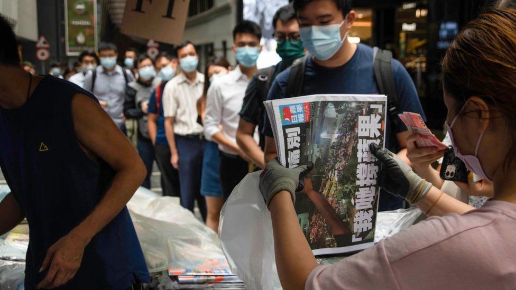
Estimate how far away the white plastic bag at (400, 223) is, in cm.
212.5
